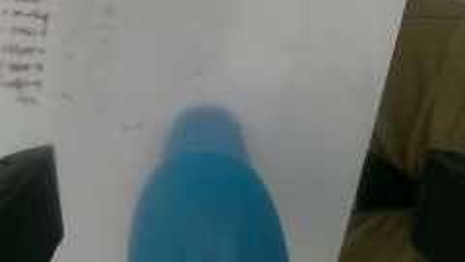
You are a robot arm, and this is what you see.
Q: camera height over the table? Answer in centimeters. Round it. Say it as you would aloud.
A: Twenty-seven centimetres.
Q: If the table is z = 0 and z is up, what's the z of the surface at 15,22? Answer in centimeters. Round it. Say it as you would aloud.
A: Zero centimetres.
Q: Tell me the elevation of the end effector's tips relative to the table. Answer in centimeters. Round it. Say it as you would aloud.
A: Sixteen centimetres.
